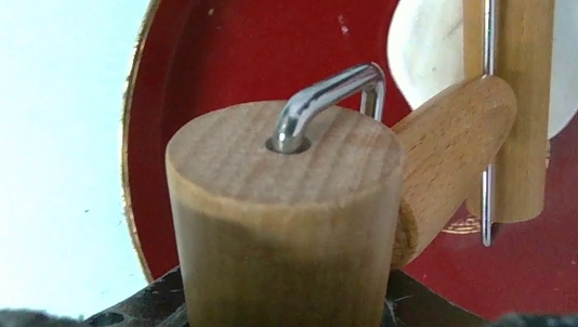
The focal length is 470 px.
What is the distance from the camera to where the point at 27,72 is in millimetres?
186

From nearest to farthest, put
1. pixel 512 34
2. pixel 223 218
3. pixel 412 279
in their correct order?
pixel 223 218 → pixel 412 279 → pixel 512 34

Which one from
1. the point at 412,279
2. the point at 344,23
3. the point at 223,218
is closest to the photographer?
the point at 223,218

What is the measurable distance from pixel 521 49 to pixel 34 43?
18.3 cm

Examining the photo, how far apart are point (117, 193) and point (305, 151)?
15.4 cm

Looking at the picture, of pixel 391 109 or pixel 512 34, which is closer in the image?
pixel 512 34

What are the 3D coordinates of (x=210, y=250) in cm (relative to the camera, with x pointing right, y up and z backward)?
(-1.1, -1.3, -6.7)

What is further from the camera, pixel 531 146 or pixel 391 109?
pixel 391 109

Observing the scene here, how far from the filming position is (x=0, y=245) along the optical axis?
211 mm

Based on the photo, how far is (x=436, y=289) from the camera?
0.24 metres

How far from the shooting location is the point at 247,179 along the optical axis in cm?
6.8

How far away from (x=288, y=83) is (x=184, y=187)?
132mm

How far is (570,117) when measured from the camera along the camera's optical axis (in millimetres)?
208

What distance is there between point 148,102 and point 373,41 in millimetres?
92

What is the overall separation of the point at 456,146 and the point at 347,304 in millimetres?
77

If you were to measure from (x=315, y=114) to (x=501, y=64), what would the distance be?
0.12 m

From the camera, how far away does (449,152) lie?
131mm

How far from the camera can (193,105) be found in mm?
192

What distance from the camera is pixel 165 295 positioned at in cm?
8.6

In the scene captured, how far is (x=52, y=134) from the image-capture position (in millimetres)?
196

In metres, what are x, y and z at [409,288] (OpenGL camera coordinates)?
(0.024, -0.024, -0.090)

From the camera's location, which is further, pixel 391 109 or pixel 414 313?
pixel 391 109

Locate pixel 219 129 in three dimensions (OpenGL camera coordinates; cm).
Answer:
(-1.2, 0.6, -8.1)
